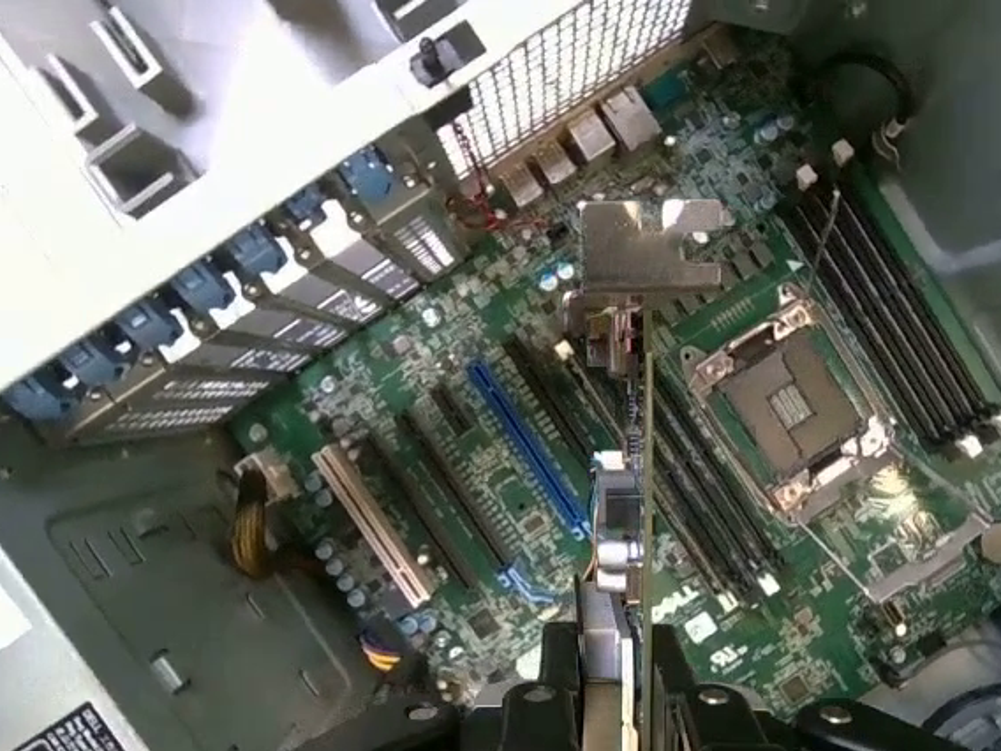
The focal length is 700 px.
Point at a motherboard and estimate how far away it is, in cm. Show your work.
Location: (853, 494)
Edge pixels: (400, 641), (927, 275)
Span in the image = sqrt((927 - 400)^2 + (641 - 275)^2) = 642 px
Actual span ≈ 30.6 cm
Depth = focal length * actual span / span in the image = 700 * 30.6 / 642 = 33.4 cm
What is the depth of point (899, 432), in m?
0.332
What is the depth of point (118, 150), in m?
0.302
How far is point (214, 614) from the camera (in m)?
0.253
